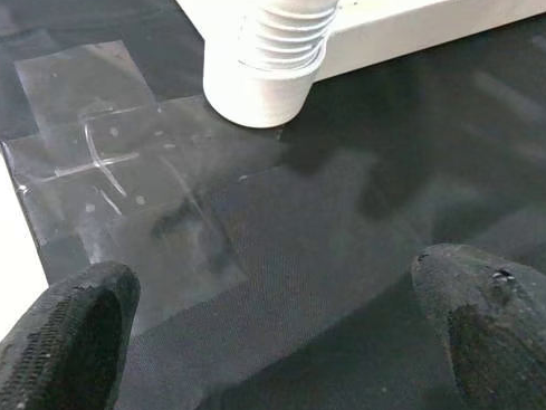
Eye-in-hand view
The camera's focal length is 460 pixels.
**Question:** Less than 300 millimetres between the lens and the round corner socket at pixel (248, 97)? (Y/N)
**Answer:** Y

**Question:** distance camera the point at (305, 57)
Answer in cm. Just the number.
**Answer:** 17.9

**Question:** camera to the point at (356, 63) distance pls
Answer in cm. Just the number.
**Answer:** 23.5

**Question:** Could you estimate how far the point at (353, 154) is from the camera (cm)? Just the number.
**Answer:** 21.6

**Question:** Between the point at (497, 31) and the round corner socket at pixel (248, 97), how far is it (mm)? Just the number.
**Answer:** 202

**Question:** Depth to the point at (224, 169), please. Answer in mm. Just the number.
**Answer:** 195

